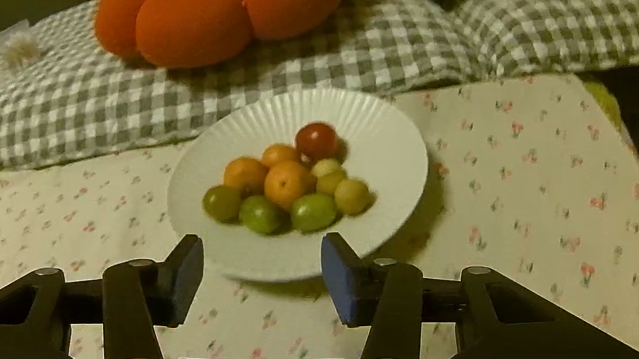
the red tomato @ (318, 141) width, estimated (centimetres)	3.6
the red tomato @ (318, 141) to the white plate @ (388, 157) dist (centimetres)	6.0
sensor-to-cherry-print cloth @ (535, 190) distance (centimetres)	29.4
